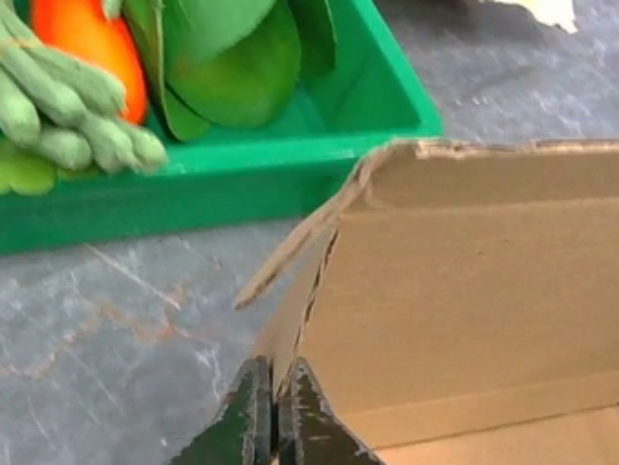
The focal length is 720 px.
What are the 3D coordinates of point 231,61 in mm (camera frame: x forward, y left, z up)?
(359, 39, 84)

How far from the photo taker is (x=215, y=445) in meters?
0.10

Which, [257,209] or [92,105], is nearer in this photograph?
[92,105]

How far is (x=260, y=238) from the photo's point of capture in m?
0.32

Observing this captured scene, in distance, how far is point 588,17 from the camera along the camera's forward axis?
0.55 m

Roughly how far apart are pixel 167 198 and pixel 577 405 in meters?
0.19

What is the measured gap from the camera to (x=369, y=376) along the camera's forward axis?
213mm

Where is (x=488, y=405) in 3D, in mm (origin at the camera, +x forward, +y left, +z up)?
(270, -68, -66)

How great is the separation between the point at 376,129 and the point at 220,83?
0.262 feet

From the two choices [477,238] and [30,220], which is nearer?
[477,238]

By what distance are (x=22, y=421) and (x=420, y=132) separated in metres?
0.19

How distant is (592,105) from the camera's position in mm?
482

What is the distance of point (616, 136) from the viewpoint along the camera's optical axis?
18.46 inches

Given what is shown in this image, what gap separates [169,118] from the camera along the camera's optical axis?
1.041ft

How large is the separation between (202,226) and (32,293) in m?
0.08

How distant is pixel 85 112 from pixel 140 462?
0.397ft

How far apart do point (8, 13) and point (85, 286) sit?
11.2 centimetres

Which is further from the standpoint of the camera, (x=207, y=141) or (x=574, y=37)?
(x=574, y=37)

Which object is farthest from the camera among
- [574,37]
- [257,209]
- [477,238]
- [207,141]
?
[574,37]

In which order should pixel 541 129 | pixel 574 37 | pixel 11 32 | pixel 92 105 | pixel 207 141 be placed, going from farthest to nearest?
pixel 574 37 > pixel 541 129 > pixel 207 141 > pixel 11 32 > pixel 92 105

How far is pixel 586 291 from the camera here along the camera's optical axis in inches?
7.65

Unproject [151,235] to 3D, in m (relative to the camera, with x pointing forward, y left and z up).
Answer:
(0.303, 0.067, -0.001)

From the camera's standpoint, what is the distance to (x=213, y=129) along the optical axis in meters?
0.35
